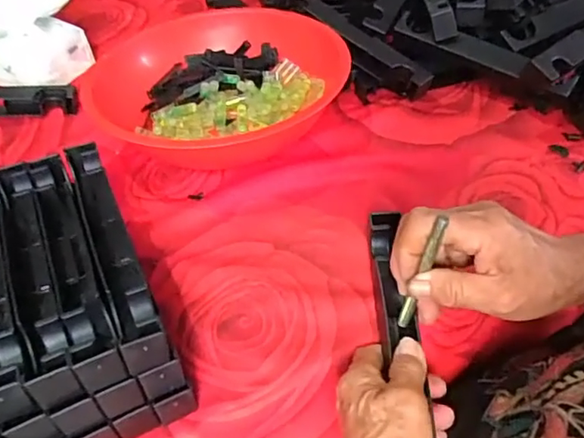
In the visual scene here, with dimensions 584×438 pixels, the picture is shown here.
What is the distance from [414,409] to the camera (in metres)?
0.292

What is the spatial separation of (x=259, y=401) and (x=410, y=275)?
12.9 centimetres

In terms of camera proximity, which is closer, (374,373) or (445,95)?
(374,373)

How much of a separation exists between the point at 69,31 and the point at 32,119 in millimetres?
128

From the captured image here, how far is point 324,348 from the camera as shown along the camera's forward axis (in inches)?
15.01

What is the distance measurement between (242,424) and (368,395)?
3.88 inches

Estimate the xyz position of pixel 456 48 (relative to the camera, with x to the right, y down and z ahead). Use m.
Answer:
(0.178, -0.184, 0.574)

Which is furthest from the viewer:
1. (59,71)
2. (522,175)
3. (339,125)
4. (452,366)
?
(59,71)

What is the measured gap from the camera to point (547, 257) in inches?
12.40

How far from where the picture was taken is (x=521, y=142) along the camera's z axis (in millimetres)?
532

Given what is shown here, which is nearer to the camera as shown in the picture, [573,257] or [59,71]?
[573,257]

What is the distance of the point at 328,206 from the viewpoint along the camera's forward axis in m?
0.478

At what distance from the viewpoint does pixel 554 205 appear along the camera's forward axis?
0.463 meters

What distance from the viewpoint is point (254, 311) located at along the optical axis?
0.403 metres

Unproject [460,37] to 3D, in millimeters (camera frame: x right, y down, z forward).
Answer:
(181, -196, 571)

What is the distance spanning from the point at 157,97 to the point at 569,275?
0.444 metres

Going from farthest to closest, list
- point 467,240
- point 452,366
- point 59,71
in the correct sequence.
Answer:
point 59,71 > point 452,366 > point 467,240

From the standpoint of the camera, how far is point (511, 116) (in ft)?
1.860

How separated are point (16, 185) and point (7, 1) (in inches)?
15.39

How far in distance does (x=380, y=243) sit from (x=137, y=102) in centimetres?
32.8

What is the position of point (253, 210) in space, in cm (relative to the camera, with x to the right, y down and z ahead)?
(-3.5, -0.8, 48.0)

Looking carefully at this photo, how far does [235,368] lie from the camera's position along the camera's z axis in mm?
373

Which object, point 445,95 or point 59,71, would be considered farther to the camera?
point 59,71
